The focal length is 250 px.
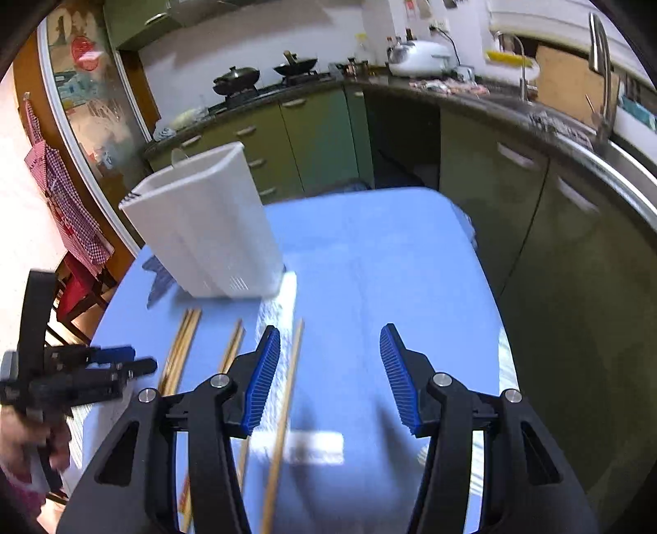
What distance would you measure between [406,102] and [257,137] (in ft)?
3.03

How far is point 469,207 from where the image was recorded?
69.5 cm

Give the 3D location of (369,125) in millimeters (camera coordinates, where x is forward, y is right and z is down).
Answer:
(1161, 227, -766)

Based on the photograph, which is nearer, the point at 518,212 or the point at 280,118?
the point at 518,212

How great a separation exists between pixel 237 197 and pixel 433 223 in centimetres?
24.3

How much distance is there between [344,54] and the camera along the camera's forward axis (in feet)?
4.75

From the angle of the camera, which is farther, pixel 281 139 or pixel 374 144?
pixel 281 139

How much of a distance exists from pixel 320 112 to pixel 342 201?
125.8 centimetres

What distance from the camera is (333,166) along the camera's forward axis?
1607mm

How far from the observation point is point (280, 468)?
15.5 centimetres

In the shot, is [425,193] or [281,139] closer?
[425,193]

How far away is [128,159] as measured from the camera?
0.99 metres

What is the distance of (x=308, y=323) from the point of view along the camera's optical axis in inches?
9.73

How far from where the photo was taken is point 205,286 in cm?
27.8

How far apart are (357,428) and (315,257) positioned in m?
0.20

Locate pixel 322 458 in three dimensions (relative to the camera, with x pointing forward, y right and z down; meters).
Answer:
(0.157, -0.003, 0.146)

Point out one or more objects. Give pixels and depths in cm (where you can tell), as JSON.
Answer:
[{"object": "white utensil holder", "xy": [205, 230], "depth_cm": 20.5}, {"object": "sink counter", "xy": [575, 136]}]

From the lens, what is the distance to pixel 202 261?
24.1 cm
